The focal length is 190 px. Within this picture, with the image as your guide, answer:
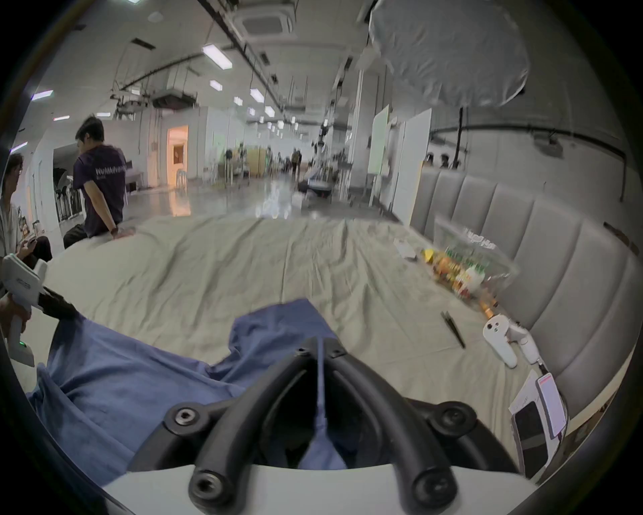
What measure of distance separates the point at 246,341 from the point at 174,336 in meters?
0.14

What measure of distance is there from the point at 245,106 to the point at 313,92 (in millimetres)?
2598

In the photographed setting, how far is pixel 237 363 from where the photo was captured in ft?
0.78

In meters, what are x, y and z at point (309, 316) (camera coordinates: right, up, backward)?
(-0.022, -0.108, -0.342)

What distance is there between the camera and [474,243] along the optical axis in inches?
12.92

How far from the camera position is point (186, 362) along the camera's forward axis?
21.2 cm

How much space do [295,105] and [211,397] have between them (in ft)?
26.14

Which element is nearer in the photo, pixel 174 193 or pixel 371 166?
pixel 371 166

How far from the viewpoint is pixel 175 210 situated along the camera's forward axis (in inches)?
109.01

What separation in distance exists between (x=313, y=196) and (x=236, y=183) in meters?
3.02

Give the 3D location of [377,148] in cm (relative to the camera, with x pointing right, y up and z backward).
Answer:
(117.0, 227.0, -344.2)

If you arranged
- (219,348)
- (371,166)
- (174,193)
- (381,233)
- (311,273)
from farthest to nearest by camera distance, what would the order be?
1. (174,193)
2. (371,166)
3. (381,233)
4. (311,273)
5. (219,348)

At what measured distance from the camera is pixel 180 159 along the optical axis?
5.12 meters

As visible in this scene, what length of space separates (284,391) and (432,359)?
31.4cm

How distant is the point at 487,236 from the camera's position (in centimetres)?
44.4

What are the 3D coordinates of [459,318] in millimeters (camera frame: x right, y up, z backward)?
(322, -141, -352)

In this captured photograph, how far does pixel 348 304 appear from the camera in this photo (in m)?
0.38

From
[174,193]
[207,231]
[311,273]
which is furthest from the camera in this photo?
[174,193]

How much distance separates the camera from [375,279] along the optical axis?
1.542 feet

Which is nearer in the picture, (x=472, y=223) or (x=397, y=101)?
(x=472, y=223)

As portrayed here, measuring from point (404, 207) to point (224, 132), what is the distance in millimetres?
6714

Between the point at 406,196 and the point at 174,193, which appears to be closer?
the point at 406,196

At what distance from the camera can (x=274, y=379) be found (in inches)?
2.58
